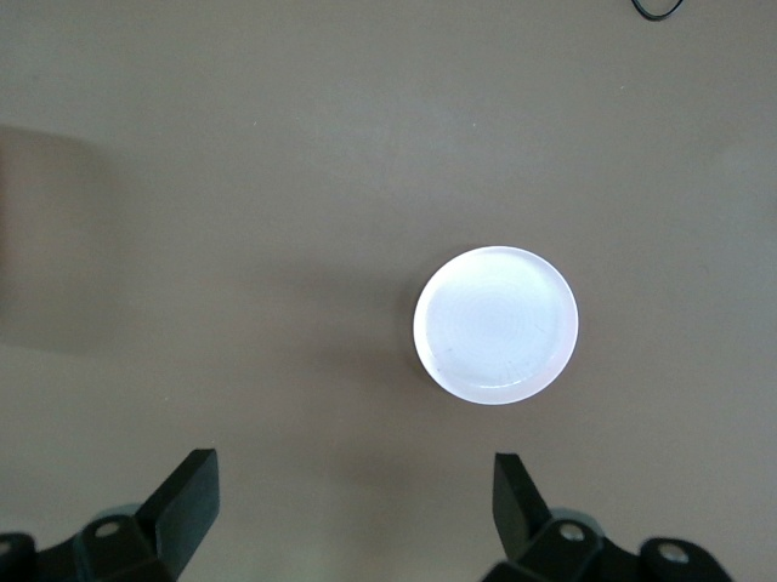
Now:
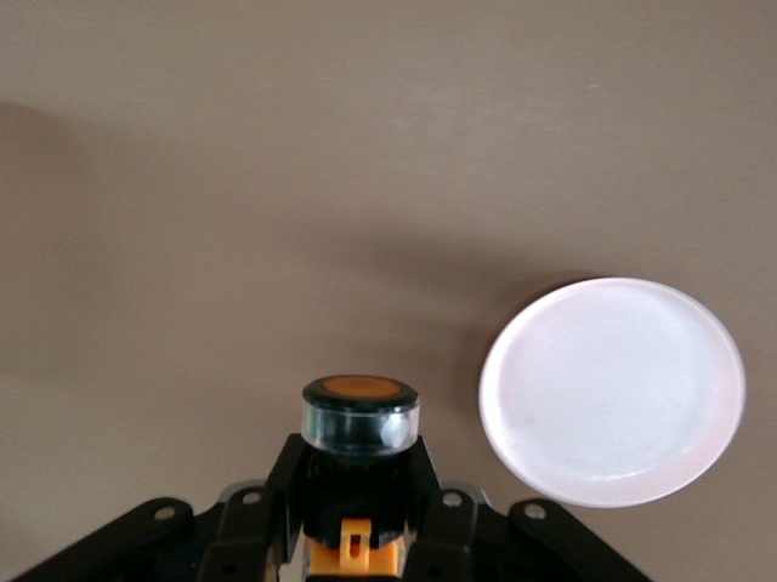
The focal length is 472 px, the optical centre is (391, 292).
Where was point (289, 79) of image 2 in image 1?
[272, 119]
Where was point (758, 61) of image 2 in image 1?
[568, 111]
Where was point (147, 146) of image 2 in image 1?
[165, 166]
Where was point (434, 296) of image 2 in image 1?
[378, 267]
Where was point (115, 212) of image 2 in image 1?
[139, 216]
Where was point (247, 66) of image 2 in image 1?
[241, 110]
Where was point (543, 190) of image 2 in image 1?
[447, 192]
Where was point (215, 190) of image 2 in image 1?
[218, 198]
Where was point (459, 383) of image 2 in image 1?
[399, 328]
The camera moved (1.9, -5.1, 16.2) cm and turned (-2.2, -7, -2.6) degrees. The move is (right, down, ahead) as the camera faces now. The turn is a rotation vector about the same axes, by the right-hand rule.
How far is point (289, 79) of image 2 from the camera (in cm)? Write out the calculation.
In image 1: (272, 119)
Lens distortion: small
Without the rotation = (272, 119) rotated by (2.2, 7, 2.6) degrees = (339, 98)
Parallax in x = 339 - 289 = 50 px
Pixels from centre = 339 - 391 = -52 px
Depth = (focal length * move right - pixels from centre * move ahead) / parallax = (472 * 1.9 - (-52) * 16.2) / 50 = (896.8 - (-842.4)) / 50 = 1739.2 / 50 = 34.8 cm
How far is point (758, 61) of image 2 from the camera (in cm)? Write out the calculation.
In image 1: (568, 111)
Lens distortion: small
Without the rotation = (568, 111) rotated by (2.2, 7, 2.6) degrees = (650, 89)
Parallax in x = 650 - 758 = -108 px
Pixels from centre = 650 - 391 = 259 px
Depth = (focal length * move right - pixels from centre * move ahead) / parallax = (472 * 1.9 - 259 * 16.2) / (-108) = (896.8 - 4195.8) / (-108) = -3299 / (-108) = 30.5 cm
